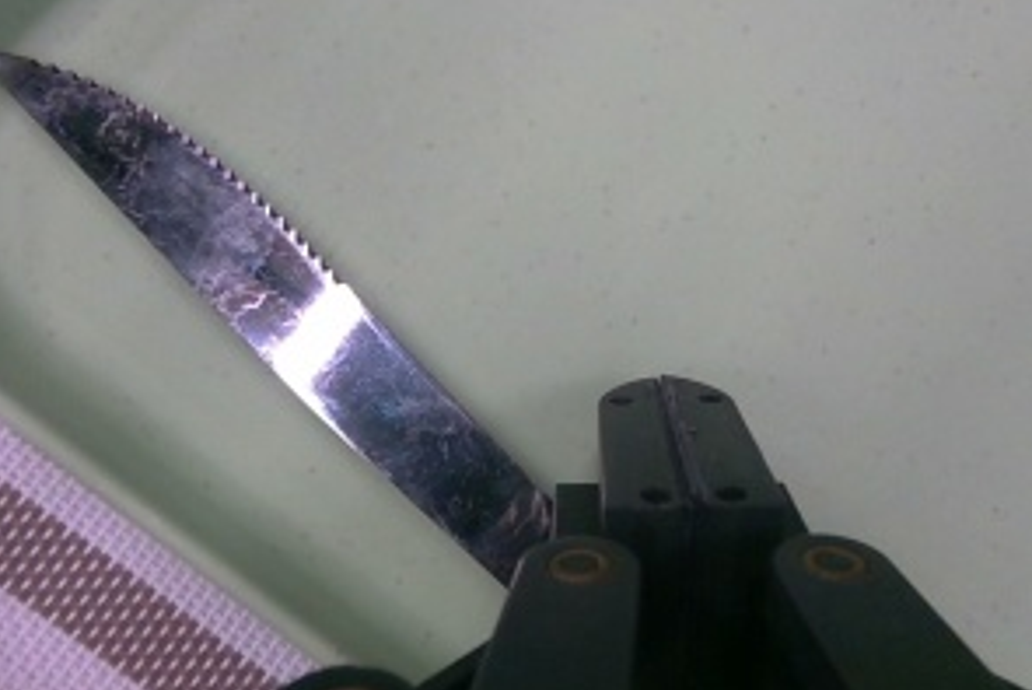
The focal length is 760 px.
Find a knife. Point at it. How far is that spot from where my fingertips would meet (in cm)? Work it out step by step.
Where the fingertips would meet: at (663, 439), depth: about 11.4 cm
Knife: at (267, 299), depth: about 11.6 cm
Forward = object depth - fingertip depth = 11.6 - 11.4 = 0.2 cm
Right of the fingertips: about -6.0 cm
Down from the fingertips: about -2.1 cm
Straight-line distance = sqrt(forward^2 + right^2 + down^2) = sqrt(0.2^2 + (-6.0)^2 + (-2.1)^2) = 6.4 cm
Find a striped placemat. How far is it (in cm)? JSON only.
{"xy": [15, 614], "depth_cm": 10.9}
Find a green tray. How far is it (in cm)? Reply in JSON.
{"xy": [991, 232], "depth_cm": 12.7}
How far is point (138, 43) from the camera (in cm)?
11.7
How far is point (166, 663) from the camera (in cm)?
11.1
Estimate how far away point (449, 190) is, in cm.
12.0
